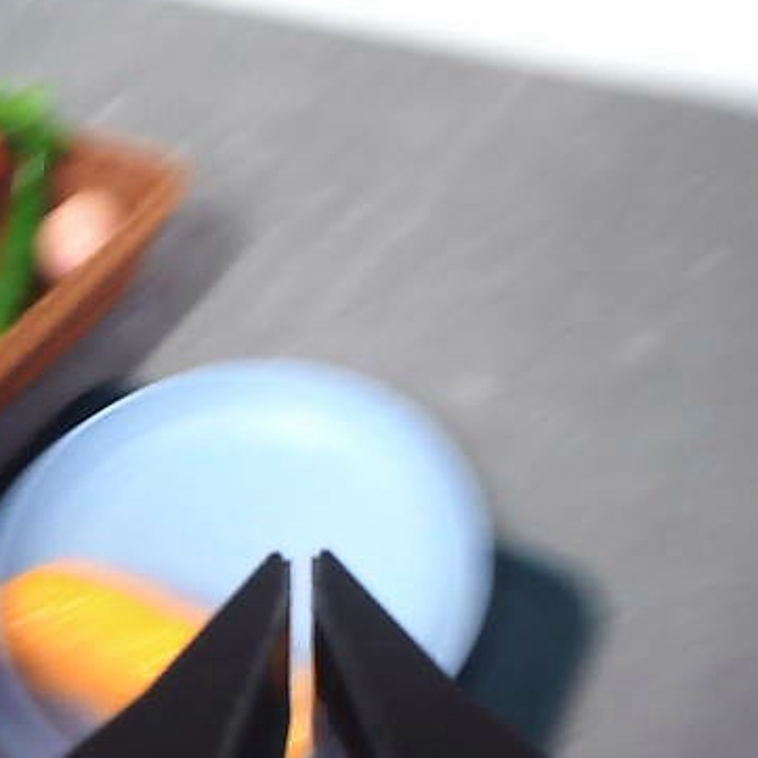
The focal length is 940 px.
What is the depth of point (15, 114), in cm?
55.6
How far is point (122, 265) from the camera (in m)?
0.488
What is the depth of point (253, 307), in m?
0.539
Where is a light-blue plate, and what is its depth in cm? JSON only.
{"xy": [225, 465], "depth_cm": 44.2}
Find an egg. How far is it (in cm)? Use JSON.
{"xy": [85, 219], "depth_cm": 51.7}
